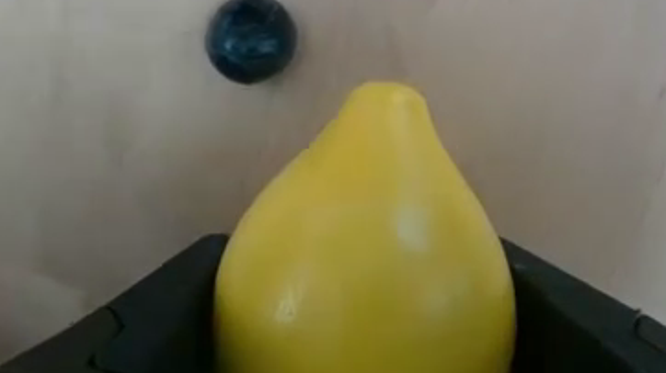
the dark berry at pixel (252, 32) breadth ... 1.5 cm
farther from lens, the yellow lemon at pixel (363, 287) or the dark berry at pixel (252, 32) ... The dark berry
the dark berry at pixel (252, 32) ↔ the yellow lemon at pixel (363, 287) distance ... 4.6 cm
